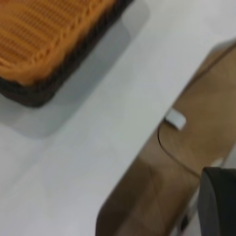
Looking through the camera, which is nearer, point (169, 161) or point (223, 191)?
point (223, 191)

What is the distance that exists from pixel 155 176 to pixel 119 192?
17.6 cm

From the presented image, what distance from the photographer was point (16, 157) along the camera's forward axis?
15.19 inches

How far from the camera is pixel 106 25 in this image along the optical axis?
0.356 metres

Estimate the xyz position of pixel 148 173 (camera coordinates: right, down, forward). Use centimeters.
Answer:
(13.3, 24.4, 132.5)

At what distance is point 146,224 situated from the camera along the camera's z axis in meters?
1.249

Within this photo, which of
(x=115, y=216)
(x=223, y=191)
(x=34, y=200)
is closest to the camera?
(x=223, y=191)

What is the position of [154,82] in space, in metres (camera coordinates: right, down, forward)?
(0.054, -0.052, 0.445)

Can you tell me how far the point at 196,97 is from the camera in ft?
5.065

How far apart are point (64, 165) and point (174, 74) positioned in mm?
211

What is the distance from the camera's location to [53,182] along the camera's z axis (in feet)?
1.236

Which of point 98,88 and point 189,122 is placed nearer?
point 98,88

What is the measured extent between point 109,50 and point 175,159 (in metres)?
1.008

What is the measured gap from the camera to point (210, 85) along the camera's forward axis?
5.178ft

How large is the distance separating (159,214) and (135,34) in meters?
0.975

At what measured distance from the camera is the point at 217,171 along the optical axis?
0.121 metres

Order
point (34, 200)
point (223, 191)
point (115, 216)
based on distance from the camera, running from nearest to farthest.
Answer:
point (223, 191) → point (34, 200) → point (115, 216)

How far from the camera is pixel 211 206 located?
109 millimetres

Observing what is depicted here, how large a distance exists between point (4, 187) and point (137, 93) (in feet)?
0.709

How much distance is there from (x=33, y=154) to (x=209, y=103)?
4.247 feet

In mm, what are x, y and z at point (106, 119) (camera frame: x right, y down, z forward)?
(-15, 2, 413)

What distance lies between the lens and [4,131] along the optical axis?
15.65 inches

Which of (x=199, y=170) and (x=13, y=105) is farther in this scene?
(x=199, y=170)
